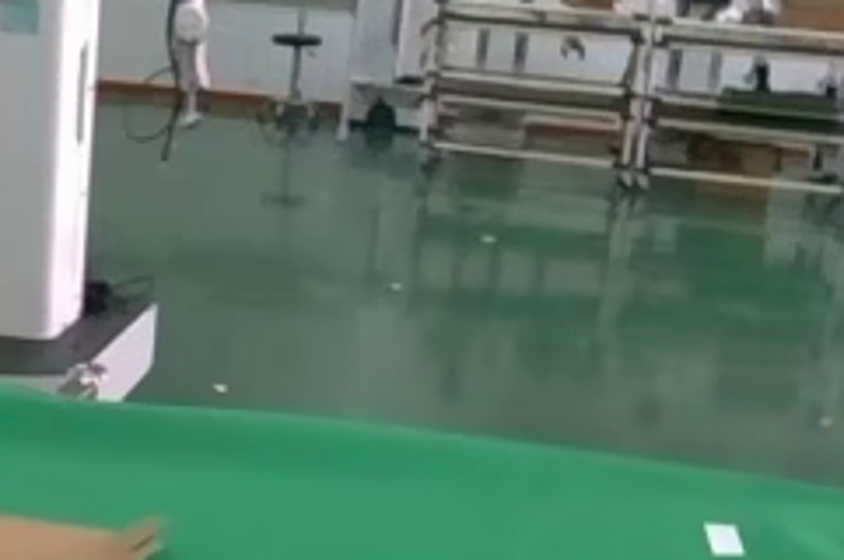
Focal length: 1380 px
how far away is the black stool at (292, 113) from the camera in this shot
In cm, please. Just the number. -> 666.6
